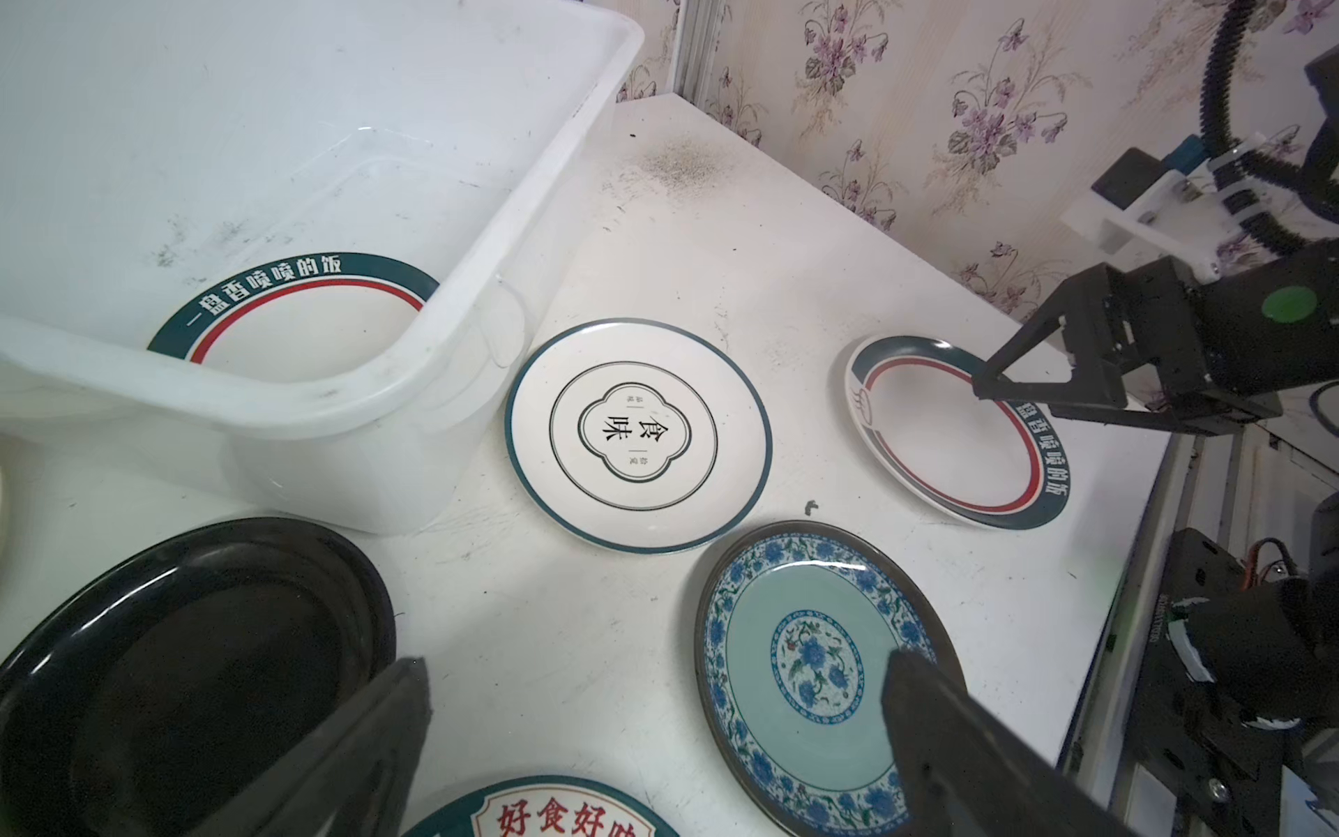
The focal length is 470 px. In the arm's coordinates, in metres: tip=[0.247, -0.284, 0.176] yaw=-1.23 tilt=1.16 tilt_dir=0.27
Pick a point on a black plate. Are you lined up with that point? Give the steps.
Black plate: pixel (189, 653)
Going straight down, the gripper lands at: (605, 768)
Offset right in the image ≈ -0.191 m
Offset up in the image ≈ 0.039 m
Image right, in the arm's axes = (cos(yaw), sin(yaw)) = (cos(-1.23), sin(-1.23)) = (0.334, -0.942)
Image up, in the arm's axes = (-sin(yaw), cos(yaw)) = (0.942, 0.334)
Move = offset right * image right + offset up * image up = -0.191 * (0.334, -0.942) + 0.039 * (0.942, 0.334) = (-0.027, 0.193) m
Goal = tip + move = (0.247, -0.284) + (-0.027, 0.193) = (0.220, -0.091) m
Distance to move = sqrt((-0.027)^2 + 0.193^2) = 0.195 m
Lined up (within 0.02 m)? 0.195 >= 0.02, so no
